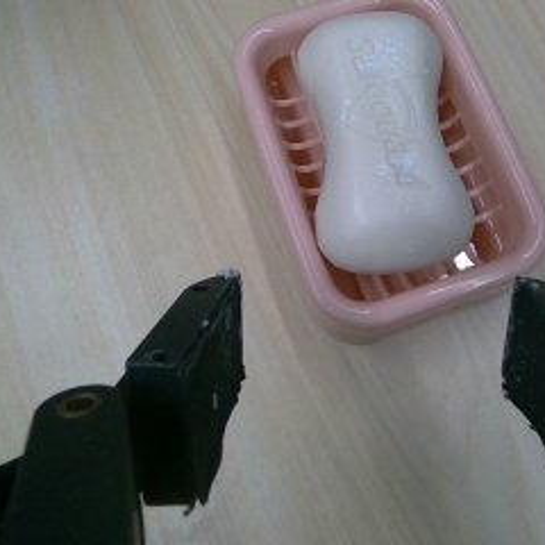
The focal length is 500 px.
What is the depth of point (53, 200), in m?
0.201
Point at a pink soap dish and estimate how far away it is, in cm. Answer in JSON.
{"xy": [364, 305], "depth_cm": 15.5}
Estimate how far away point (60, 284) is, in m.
0.193
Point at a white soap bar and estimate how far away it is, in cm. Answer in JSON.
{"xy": [396, 214], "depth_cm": 14.8}
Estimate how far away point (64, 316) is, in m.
0.190
